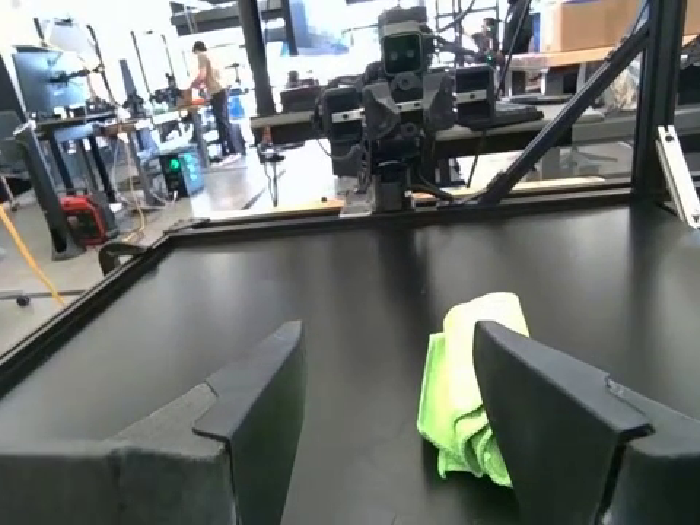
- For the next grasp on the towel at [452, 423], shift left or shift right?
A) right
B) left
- A
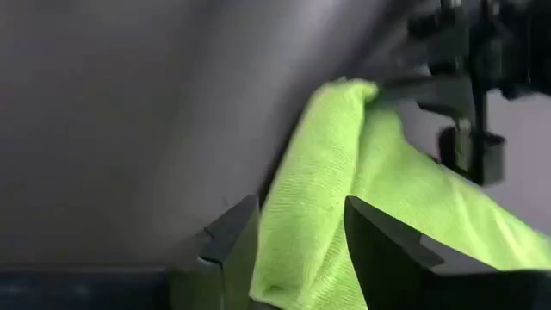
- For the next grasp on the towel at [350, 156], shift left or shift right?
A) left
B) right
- B
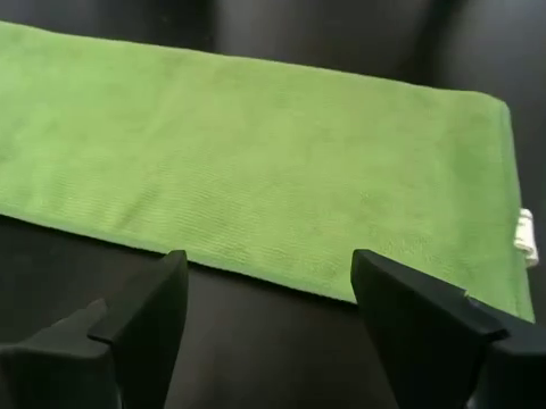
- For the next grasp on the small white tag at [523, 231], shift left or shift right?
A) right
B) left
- A
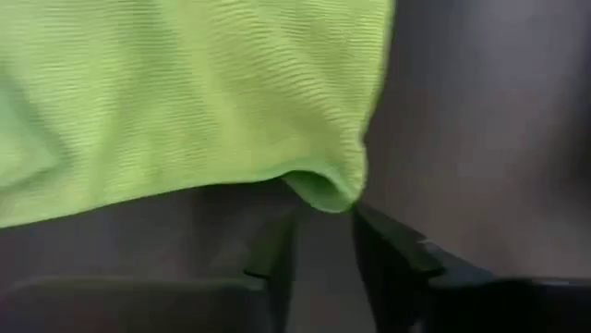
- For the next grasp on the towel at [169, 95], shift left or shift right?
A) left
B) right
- A
